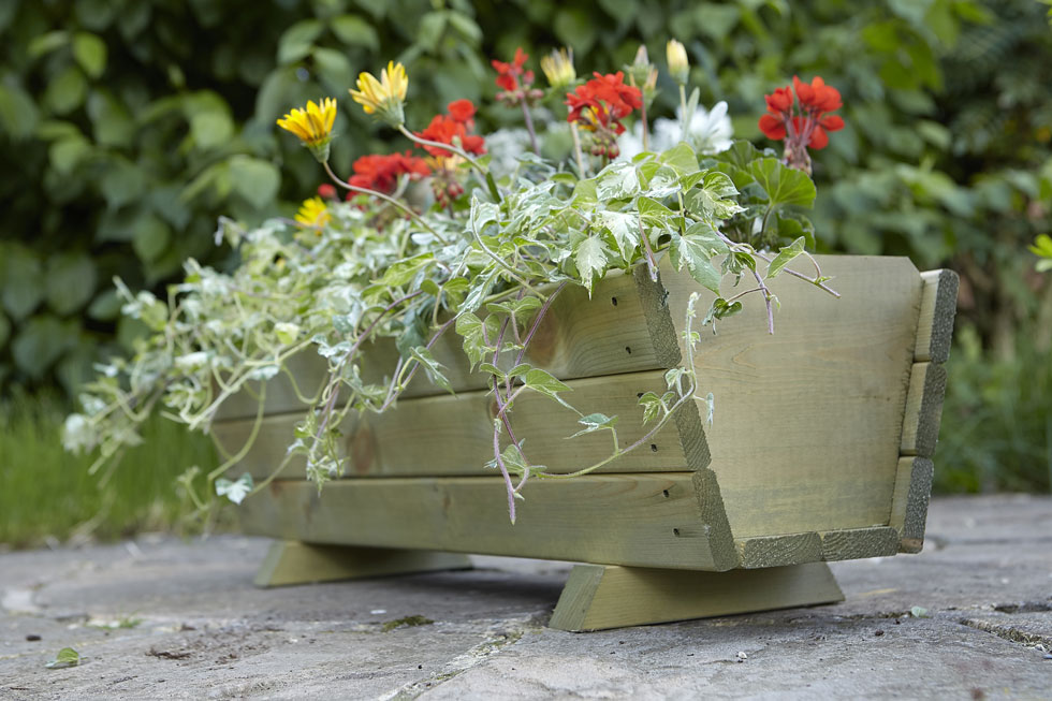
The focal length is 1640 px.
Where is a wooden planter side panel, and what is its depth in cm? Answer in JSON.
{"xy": [488, 528], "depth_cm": 155.3}
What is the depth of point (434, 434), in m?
1.59
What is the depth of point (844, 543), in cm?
138.6
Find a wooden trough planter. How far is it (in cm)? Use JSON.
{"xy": [665, 498], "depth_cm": 136.4}
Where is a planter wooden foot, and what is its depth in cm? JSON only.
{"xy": [684, 593], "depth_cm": 146.9}
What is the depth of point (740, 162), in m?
1.47
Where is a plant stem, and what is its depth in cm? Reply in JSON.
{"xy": [384, 199], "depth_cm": 143.4}
